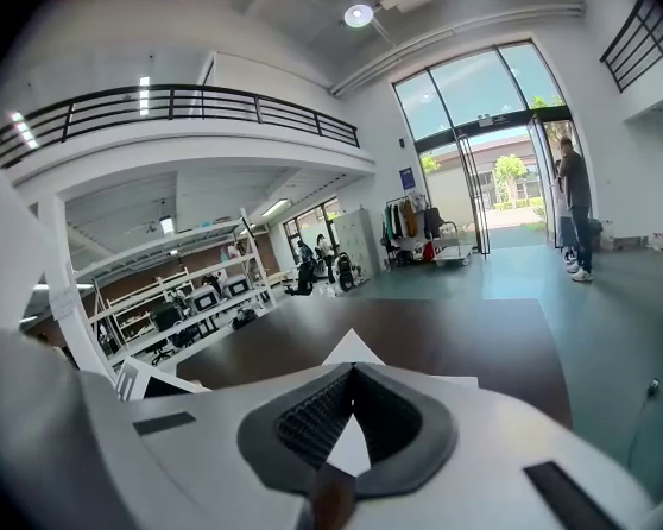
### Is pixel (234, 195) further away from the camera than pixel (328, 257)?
no

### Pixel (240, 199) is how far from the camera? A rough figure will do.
approx. 3.7 metres

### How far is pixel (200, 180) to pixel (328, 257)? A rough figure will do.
approx. 3.6 metres

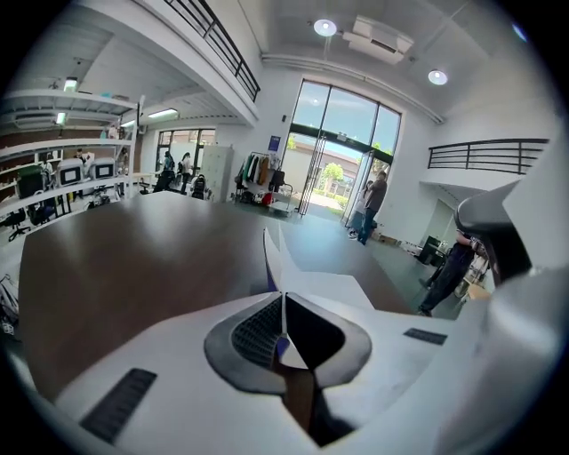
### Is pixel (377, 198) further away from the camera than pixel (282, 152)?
no

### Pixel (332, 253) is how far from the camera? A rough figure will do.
approx. 0.5 metres

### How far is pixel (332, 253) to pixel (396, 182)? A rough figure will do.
approx. 4.6 metres

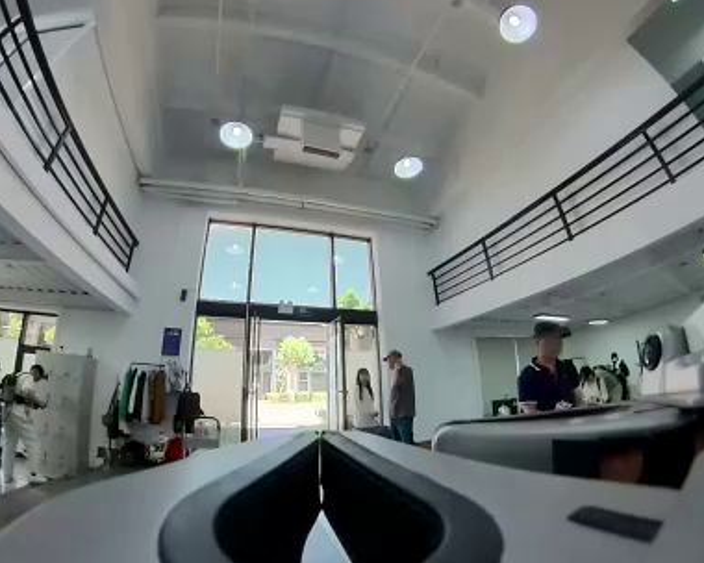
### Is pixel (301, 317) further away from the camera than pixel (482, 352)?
no

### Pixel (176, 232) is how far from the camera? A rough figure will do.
approx. 4.4 metres

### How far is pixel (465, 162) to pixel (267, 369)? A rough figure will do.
approx. 5.4 metres

